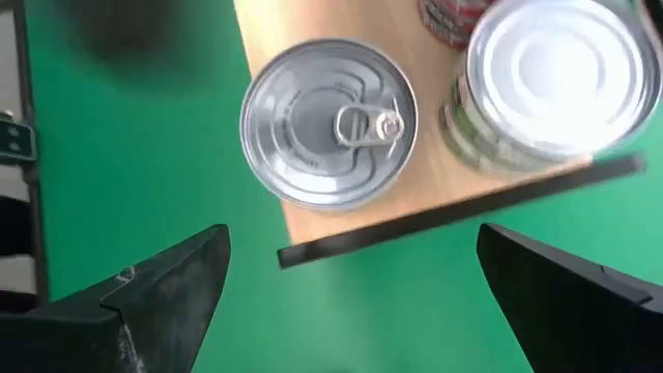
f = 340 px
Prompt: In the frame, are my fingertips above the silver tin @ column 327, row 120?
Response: no

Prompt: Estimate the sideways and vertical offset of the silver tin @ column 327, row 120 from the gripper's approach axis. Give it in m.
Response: left 0.012; up 0.027

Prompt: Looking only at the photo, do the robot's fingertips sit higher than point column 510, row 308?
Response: yes

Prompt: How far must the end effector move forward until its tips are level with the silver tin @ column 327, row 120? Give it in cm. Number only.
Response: 7.4

